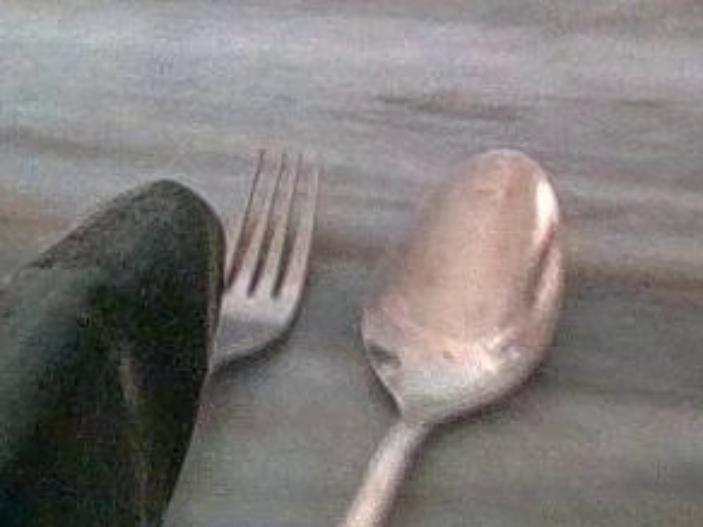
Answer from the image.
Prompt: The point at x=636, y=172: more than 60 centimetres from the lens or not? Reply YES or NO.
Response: NO

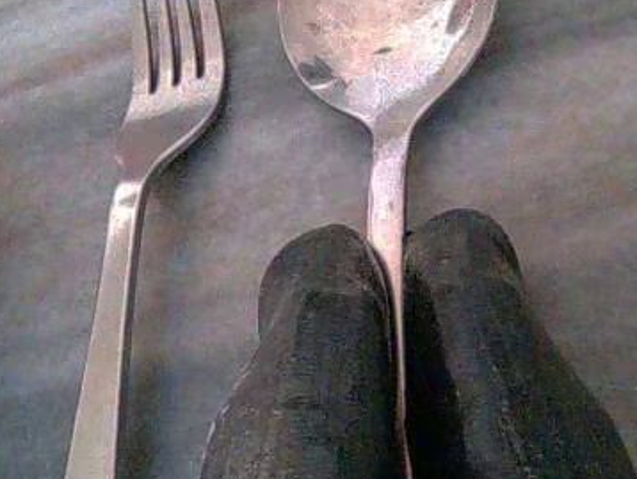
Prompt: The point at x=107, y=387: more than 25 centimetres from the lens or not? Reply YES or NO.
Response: NO

